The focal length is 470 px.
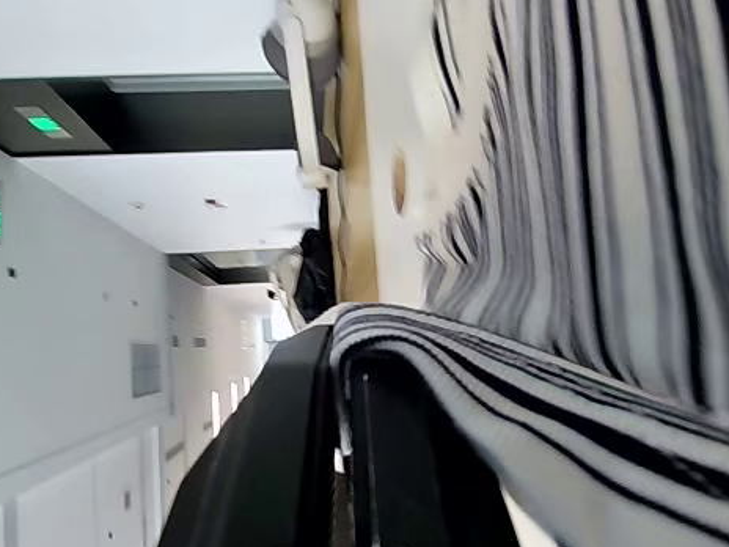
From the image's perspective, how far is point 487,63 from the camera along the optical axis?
0.161m

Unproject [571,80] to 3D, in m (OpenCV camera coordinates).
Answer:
(0.050, -0.046, 0.121)

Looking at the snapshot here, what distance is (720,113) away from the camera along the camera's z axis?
9.0cm

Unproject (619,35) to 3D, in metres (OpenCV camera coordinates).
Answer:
(0.055, -0.051, 0.108)

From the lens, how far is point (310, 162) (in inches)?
28.52

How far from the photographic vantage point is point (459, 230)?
0.180m

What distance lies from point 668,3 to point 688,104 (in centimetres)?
2.1

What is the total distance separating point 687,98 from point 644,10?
22mm

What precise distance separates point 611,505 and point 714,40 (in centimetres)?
8.4

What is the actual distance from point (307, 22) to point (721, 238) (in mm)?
631

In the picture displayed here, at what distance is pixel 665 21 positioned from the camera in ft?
0.325

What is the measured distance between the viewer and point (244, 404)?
66 mm

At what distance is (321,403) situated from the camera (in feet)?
0.216

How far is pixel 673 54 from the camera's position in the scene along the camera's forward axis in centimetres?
9.8

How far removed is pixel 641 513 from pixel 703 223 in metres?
0.056

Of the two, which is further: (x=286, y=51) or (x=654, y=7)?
(x=286, y=51)

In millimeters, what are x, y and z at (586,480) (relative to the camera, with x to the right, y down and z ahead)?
(33, 31, 69)

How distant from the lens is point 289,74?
648mm

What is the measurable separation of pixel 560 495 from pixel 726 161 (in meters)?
0.067
